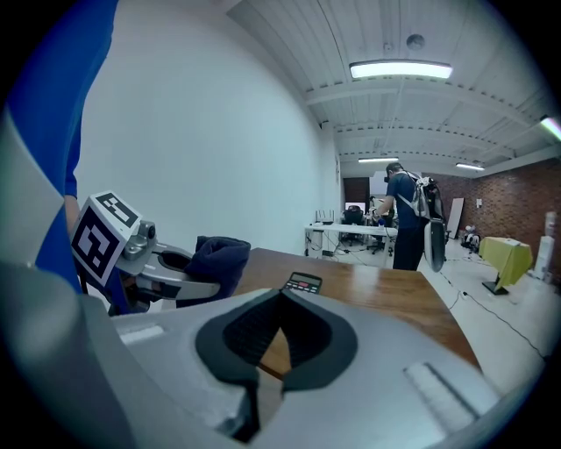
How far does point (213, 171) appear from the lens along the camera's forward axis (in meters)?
0.674

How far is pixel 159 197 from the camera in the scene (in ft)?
1.479

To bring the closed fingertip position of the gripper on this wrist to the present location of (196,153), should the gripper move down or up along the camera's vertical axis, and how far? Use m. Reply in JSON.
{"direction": "up", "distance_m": 0.415}

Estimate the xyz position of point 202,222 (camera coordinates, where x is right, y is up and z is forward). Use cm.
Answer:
(-41.4, 0.3, 63.1)

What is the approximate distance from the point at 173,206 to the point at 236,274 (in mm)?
573

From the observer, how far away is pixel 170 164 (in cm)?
47.5

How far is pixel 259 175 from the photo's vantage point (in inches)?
40.28

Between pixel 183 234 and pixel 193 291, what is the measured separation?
554 mm

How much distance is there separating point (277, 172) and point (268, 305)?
127.2 cm

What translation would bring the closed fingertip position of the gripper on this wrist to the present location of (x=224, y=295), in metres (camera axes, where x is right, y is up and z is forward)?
(-0.069, -0.046, 0.051)

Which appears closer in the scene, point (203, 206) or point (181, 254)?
point (181, 254)

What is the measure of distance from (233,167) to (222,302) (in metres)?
0.875

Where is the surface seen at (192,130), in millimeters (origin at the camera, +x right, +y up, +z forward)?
(-469, 489, 536)

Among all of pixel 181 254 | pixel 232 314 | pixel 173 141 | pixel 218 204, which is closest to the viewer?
pixel 232 314

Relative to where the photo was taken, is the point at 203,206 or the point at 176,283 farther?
the point at 203,206

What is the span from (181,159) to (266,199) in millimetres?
692

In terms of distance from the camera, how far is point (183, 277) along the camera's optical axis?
12.8 cm

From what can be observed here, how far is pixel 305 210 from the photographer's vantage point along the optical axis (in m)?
1.847

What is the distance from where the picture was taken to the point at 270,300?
0.088 meters

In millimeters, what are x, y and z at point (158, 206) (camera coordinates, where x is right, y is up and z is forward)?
(-530, 71, 447)

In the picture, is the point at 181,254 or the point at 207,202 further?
the point at 207,202

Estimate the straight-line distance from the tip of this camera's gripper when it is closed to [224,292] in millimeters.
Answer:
94

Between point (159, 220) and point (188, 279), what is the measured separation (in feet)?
1.752

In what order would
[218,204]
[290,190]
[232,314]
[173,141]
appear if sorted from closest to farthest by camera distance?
[232,314] → [173,141] → [218,204] → [290,190]

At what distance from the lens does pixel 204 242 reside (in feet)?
0.503

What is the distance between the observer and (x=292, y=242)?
154.4 cm

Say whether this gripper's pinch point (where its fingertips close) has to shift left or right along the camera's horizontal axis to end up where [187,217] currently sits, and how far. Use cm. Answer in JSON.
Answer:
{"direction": "left", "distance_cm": 45.0}
